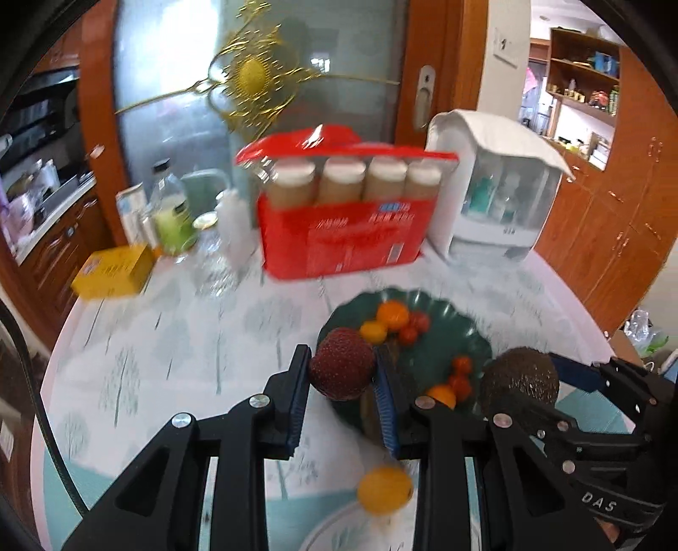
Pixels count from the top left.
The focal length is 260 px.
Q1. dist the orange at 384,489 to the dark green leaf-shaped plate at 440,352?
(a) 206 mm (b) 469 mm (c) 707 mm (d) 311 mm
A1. a

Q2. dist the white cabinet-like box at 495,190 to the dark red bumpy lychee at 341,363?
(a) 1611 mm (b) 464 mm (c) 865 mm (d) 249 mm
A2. b

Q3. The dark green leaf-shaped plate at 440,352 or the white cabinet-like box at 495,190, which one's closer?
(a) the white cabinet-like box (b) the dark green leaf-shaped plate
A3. b

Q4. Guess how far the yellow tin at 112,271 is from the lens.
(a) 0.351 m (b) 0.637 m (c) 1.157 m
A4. a

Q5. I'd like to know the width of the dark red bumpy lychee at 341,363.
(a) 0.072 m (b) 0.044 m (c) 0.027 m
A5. c

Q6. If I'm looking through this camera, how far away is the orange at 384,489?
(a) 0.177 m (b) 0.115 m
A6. a

